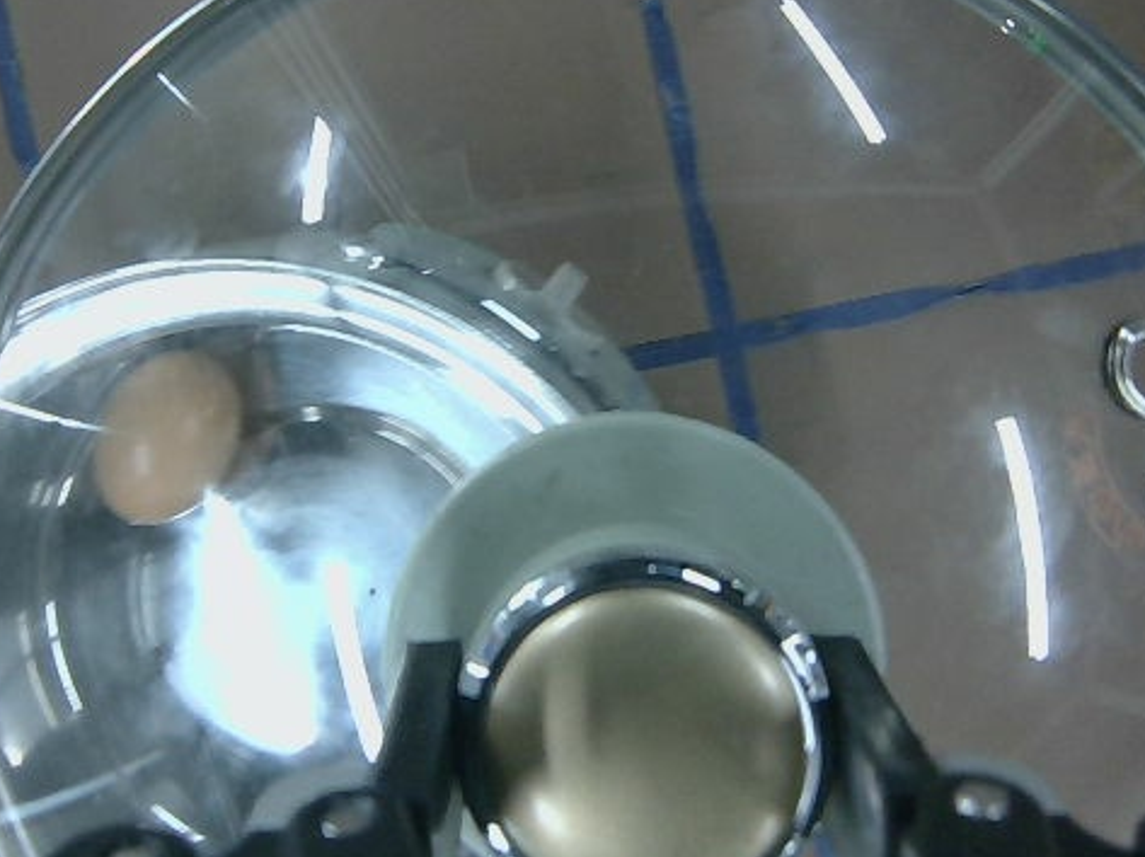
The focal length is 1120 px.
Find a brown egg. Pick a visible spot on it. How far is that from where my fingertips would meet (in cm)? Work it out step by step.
Where the fingertips would meet: at (632, 708), depth: about 16.0 cm
Brown egg: at (168, 439), depth: about 26.6 cm
Forward = object depth - fingertip depth = 26.6 - 16.0 = 10.6 cm
Right of the fingertips: about -10.3 cm
Down from the fingertips: about -2.4 cm
Total distance = sqrt(forward^2 + right^2 + down^2) = sqrt(10.6^2 + (-10.3)^2 + (-2.4)^2) = 15.0 cm
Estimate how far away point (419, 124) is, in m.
0.416
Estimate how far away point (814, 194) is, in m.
0.412
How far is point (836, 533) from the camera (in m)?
0.168
